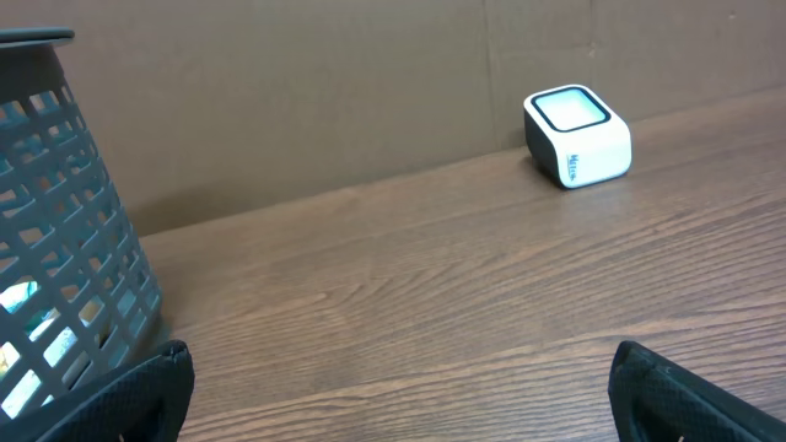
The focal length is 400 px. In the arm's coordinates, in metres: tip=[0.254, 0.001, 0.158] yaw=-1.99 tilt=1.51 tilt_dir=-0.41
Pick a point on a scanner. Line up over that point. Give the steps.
Scanner: pixel (577, 136)
Spot straight below the gripper: below the image
Error right in the image ≈ 0.193 m
Error up in the image ≈ 0.378 m
Image right, in the arm's axes = (cos(yaw), sin(yaw)) = (cos(-1.99), sin(-1.99)) = (-0.407, -0.913)
Image up, in the arm's axes = (-sin(yaw), cos(yaw)) = (0.913, -0.407)
Move = error right × image right + error up × image up = 0.193 × (-0.407, -0.913) + 0.378 × (0.913, -0.407) = (0.267, -0.330) m
Goal = tip + move = (0.254, 0.001) + (0.267, -0.330) = (0.521, -0.329) m
Length of the move = √(0.267² + (-0.330)²) = 0.424 m
Lined up to begin with (within 0.02 m)? 0.424 ≥ 0.02, so no
